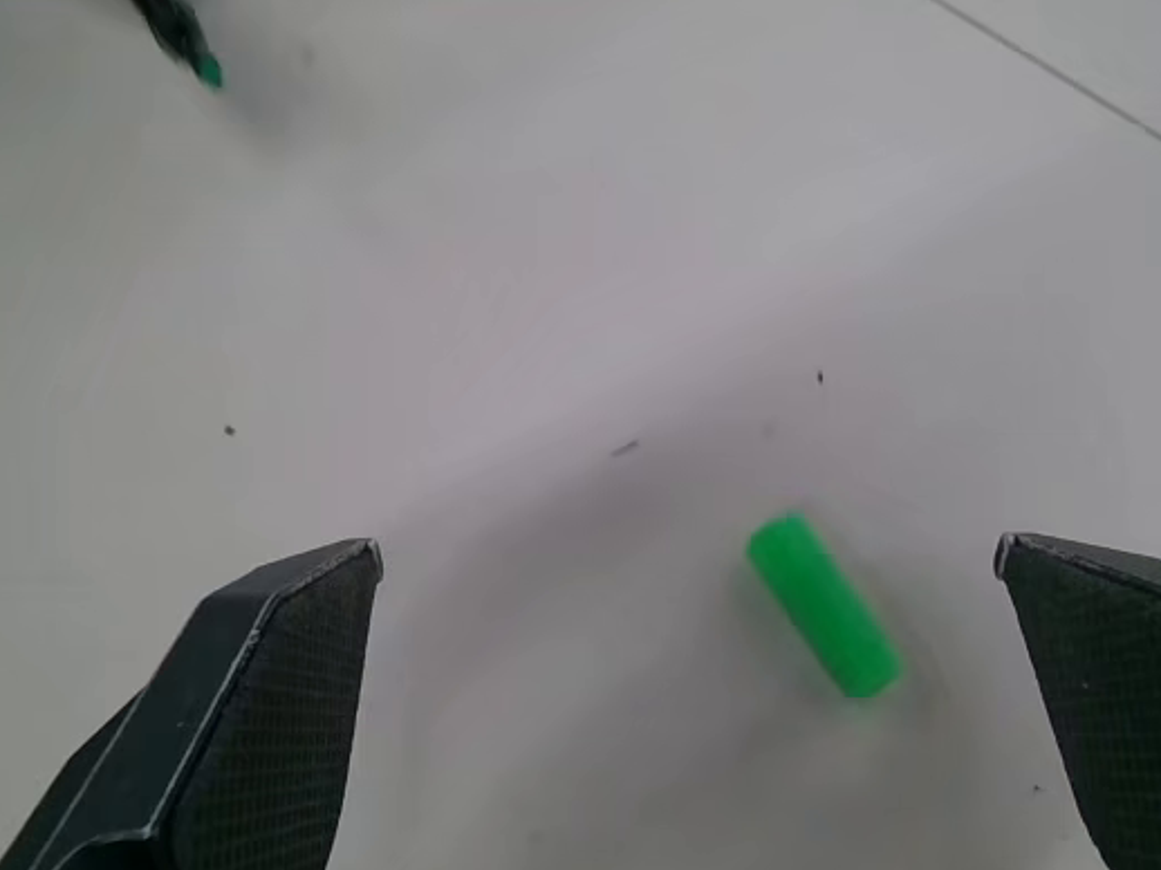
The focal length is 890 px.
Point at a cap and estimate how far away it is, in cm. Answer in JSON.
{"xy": [825, 606], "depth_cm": 15.0}
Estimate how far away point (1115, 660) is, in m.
0.081
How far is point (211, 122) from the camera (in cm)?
22.6
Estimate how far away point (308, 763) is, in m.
0.077
